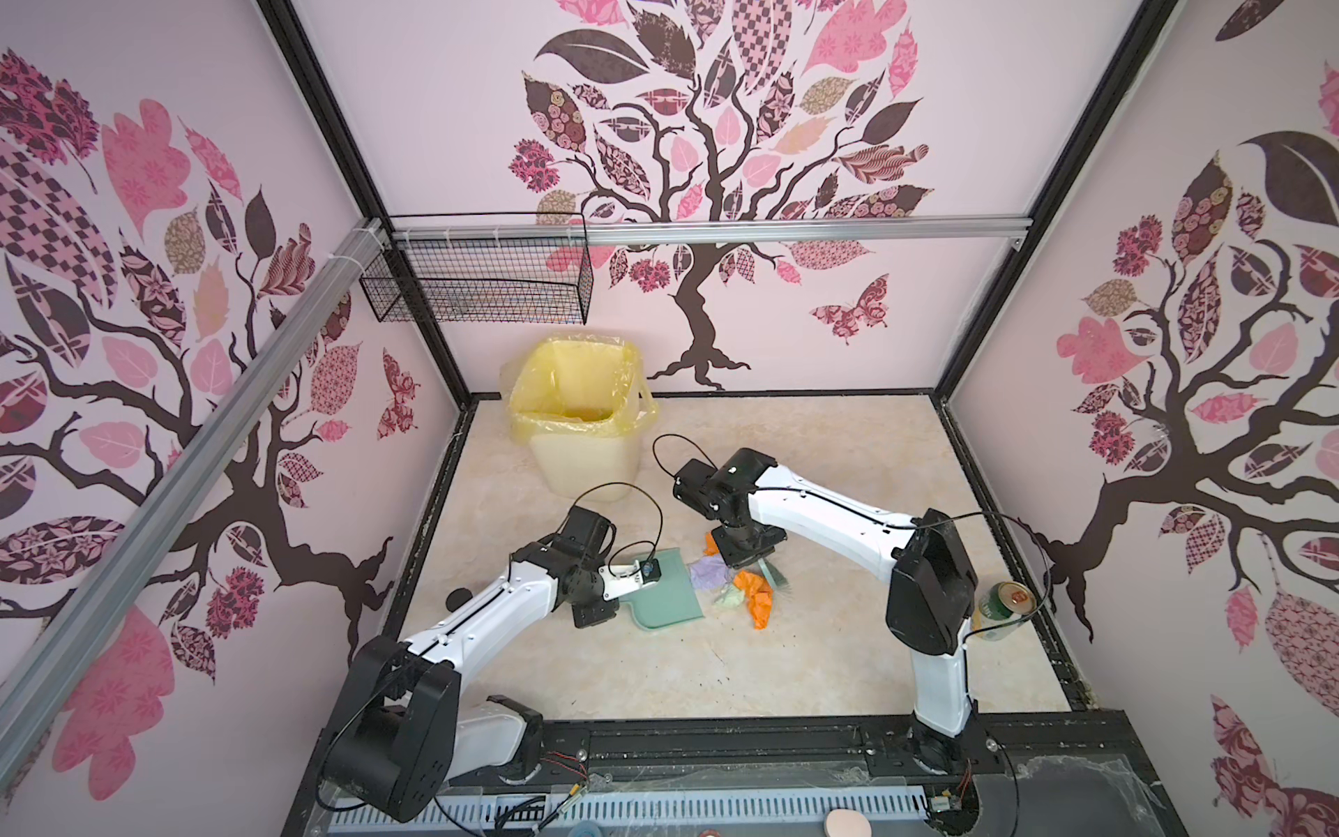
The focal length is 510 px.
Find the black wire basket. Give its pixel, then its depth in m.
(466, 268), 0.957 m
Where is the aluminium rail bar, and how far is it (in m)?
(356, 264), 0.812 m
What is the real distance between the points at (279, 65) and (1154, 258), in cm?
126.7
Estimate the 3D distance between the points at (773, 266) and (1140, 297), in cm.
58.5
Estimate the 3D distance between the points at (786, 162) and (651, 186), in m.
0.237
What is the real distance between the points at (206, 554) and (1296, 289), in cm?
128.0
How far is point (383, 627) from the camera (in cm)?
93.1
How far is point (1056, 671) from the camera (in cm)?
83.8
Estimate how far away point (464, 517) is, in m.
1.024
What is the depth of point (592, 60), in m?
0.744
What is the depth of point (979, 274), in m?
1.064
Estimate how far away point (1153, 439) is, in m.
0.725
